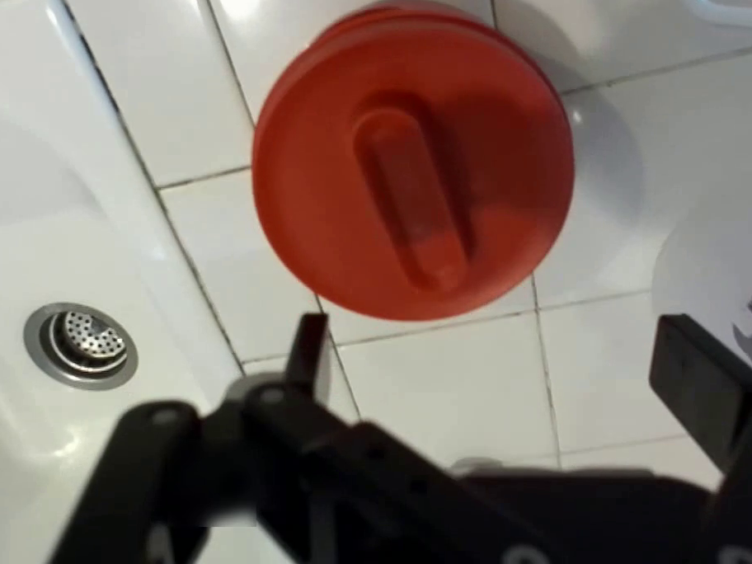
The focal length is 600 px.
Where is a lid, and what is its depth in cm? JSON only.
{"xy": [378, 192], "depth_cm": 20.4}
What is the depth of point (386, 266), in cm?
22.9
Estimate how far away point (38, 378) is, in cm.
63.8
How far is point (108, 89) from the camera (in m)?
0.267
